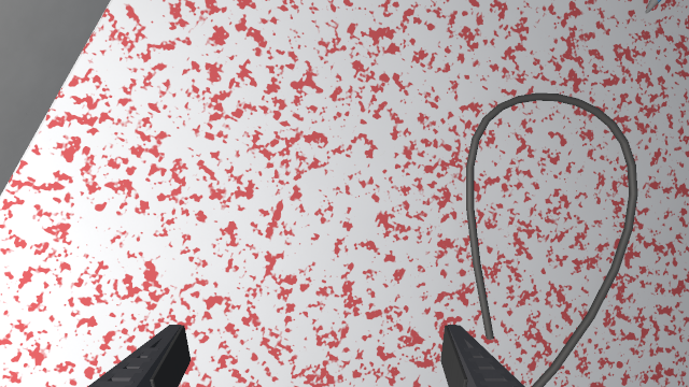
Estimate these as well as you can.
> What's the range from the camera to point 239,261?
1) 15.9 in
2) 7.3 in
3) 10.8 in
2) 7.3 in
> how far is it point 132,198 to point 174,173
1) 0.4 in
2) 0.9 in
2) 0.9 in
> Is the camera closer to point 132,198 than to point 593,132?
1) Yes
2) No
1) Yes
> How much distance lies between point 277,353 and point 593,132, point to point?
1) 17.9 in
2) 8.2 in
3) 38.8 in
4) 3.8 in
2) 8.2 in
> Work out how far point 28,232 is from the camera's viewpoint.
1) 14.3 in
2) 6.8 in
2) 6.8 in
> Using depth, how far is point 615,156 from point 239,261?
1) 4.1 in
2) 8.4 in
2) 8.4 in
